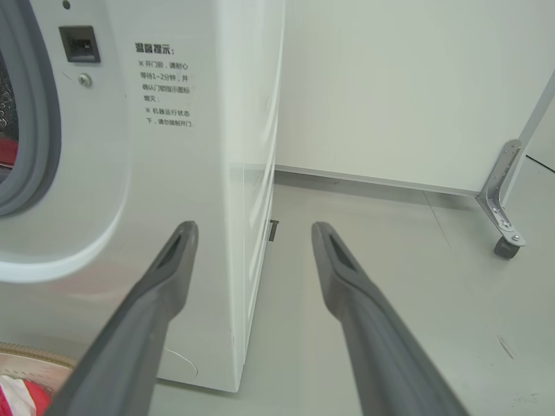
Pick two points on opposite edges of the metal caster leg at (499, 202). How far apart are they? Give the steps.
Physical size ≈ 22.9 cm
Edge pixels: (498, 158), (502, 256)
Size in pixels = sqrt((502 - 498)^2 + (256 - 158)^2) = 98 px
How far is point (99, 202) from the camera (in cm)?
24.3
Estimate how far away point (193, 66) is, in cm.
15.2
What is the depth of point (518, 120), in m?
0.606
